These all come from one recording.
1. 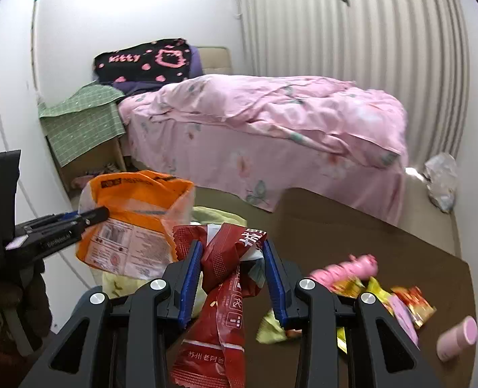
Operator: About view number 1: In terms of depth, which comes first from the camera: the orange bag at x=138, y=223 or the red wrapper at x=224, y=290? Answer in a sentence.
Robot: The orange bag at x=138, y=223 and the red wrapper at x=224, y=290 differ in depth, and the closer of them is the red wrapper.
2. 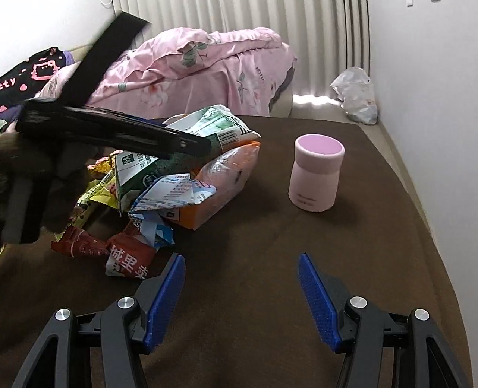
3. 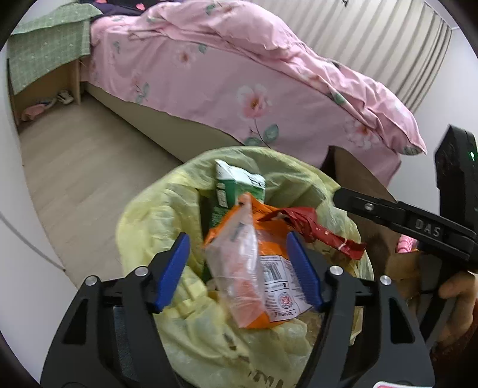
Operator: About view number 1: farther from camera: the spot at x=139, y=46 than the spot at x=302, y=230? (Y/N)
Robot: Y
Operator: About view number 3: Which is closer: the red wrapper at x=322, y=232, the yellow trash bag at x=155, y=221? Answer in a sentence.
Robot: When the red wrapper at x=322, y=232 and the yellow trash bag at x=155, y=221 are compared by distance to the camera, the closer is the yellow trash bag.
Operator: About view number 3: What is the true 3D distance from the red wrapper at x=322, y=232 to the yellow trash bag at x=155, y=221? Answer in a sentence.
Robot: Going straight from the red wrapper at x=322, y=232 to the yellow trash bag at x=155, y=221 covers 16.0 cm.
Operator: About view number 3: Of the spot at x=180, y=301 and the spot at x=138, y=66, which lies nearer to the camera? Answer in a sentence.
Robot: Measured from the camera, the closer of the spot at x=180, y=301 and the spot at x=138, y=66 is the spot at x=180, y=301.
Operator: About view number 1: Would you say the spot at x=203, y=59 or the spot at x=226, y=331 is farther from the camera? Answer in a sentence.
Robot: Ranking the spot at x=203, y=59 and the spot at x=226, y=331 by depth, the farther comes out as the spot at x=203, y=59.
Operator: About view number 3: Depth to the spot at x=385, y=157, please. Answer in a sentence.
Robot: The picture puts the spot at x=385, y=157 at a depth of 38.1 cm.
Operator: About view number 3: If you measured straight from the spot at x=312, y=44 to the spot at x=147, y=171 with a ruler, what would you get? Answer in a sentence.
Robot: Taking depth into account, the spot at x=312, y=44 and the spot at x=147, y=171 are 215.2 cm apart.
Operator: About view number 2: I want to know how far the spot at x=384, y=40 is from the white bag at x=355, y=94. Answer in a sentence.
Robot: distance from the spot at x=384, y=40 to the white bag at x=355, y=94 is roughly 51.0 cm
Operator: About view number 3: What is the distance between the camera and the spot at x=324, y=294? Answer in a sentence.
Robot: Looking through the camera, the spot at x=324, y=294 is about 6.2 cm away.
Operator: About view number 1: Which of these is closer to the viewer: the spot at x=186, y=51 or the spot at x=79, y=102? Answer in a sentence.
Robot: In the depth comparison of the spot at x=186, y=51 and the spot at x=79, y=102, the closer one is the spot at x=79, y=102.
